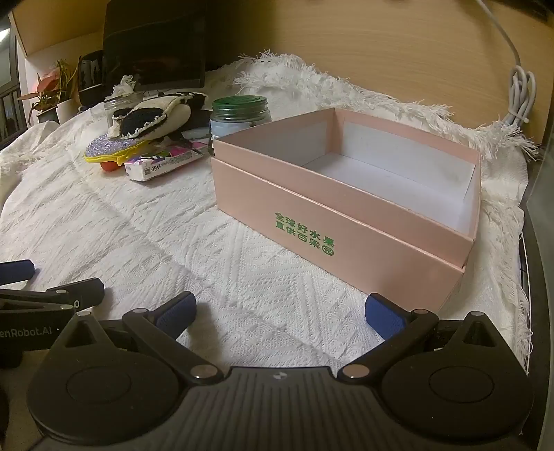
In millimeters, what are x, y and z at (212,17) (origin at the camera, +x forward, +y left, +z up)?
(457, 165, 532)

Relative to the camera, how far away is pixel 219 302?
0.153m

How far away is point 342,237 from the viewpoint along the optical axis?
0.490 feet

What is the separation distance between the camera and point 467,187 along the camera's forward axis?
239 mm

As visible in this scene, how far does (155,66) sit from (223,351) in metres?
0.647

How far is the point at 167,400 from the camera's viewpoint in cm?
4.2

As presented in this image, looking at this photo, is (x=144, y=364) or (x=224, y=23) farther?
(x=224, y=23)

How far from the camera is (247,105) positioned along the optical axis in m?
0.262

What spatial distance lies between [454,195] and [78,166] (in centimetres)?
59.1

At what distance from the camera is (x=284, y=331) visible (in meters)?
0.138

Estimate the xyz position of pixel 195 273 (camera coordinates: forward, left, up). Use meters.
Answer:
(0.171, 0.058, -0.028)

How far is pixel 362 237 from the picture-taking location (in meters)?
0.139

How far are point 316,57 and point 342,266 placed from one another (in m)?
0.397

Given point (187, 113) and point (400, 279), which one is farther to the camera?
point (187, 113)

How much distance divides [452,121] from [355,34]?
20.7 centimetres

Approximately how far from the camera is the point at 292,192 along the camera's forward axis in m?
0.161

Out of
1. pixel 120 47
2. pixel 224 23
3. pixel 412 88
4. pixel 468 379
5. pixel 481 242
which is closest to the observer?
pixel 468 379

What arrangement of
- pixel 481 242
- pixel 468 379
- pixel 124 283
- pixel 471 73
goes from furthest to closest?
1. pixel 471 73
2. pixel 481 242
3. pixel 124 283
4. pixel 468 379

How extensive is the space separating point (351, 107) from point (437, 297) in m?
0.327

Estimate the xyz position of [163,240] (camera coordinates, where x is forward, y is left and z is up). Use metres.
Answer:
(0.198, 0.096, -0.007)

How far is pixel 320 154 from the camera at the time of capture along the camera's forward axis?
12.71 inches

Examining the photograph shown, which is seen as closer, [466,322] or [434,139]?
[466,322]

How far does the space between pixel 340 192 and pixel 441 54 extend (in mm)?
327
